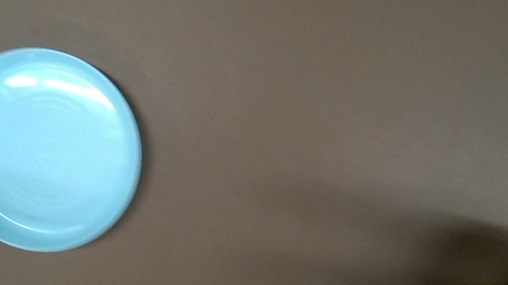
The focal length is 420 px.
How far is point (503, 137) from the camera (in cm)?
39.2
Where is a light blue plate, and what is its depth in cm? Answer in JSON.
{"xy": [40, 150], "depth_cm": 39.0}
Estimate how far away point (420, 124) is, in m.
0.391
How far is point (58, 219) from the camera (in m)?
0.397
